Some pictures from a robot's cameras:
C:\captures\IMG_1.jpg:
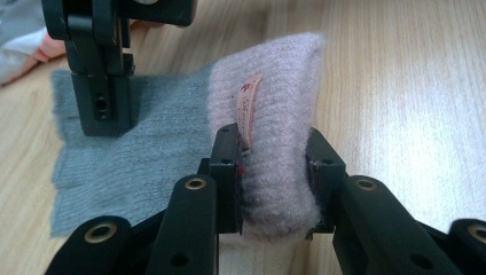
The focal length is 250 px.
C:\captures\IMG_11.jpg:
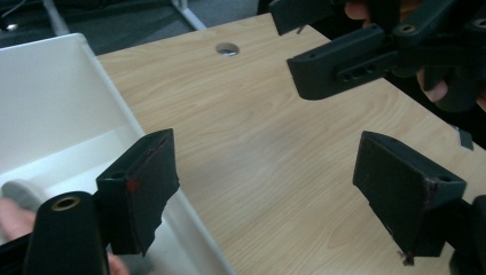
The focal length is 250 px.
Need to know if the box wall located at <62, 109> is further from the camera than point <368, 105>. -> No
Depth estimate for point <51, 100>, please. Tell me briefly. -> About 27.1 centimeters from the camera.
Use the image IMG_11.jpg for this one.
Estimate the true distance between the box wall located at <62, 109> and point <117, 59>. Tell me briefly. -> ~19.9 centimeters
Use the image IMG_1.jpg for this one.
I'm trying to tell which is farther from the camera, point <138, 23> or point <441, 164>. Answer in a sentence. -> I'd go with point <138, 23>.
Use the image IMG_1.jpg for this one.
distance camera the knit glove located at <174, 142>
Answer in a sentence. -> The knit glove located at <174, 142> sits about 12.8 centimeters away.
